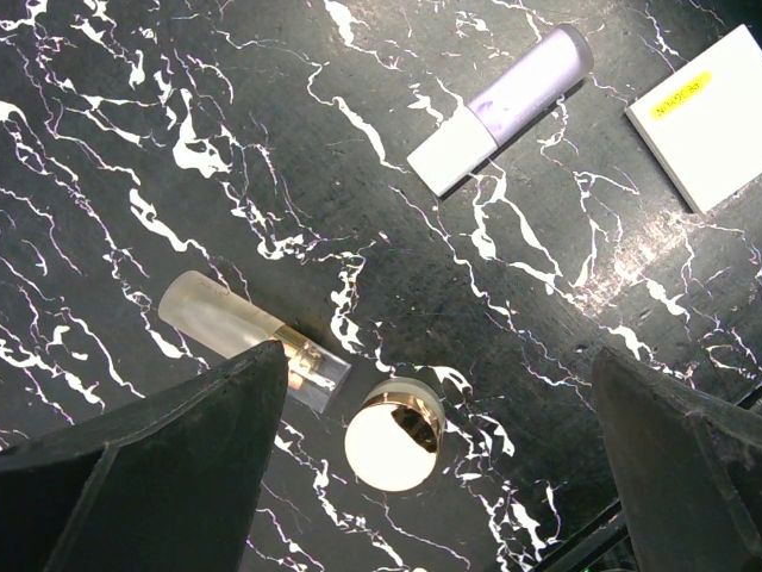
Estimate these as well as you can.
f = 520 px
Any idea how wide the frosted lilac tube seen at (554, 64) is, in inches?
1 in
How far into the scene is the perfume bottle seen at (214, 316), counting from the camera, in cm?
31 cm
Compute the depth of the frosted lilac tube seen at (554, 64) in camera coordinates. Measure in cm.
28 cm
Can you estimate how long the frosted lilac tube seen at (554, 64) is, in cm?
11 cm
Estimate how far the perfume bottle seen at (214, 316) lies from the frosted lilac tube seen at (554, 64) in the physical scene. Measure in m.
0.24 m
